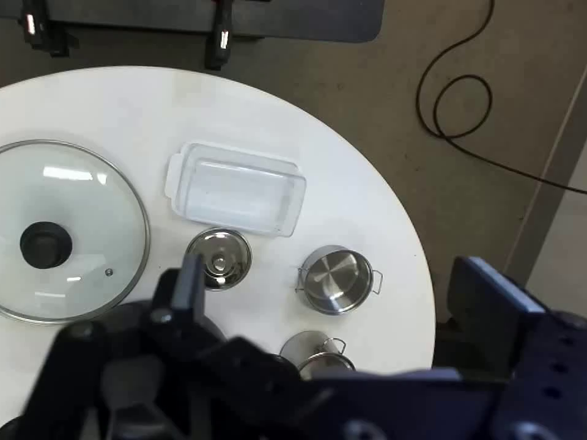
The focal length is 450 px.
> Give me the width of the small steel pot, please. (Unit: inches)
That'd be about 3.7 inches.
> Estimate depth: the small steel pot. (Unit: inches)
The camera is 22.9 inches from the small steel pot.
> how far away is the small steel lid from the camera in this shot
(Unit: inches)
That's 23.3 inches.
